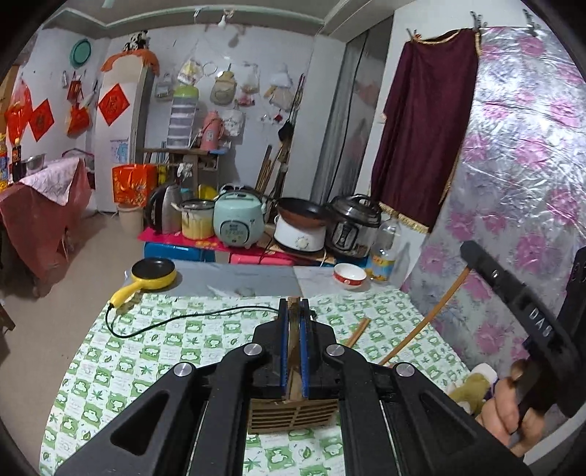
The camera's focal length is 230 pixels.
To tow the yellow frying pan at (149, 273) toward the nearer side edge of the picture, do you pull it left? Yes.
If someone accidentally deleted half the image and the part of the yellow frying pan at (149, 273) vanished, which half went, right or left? Left.
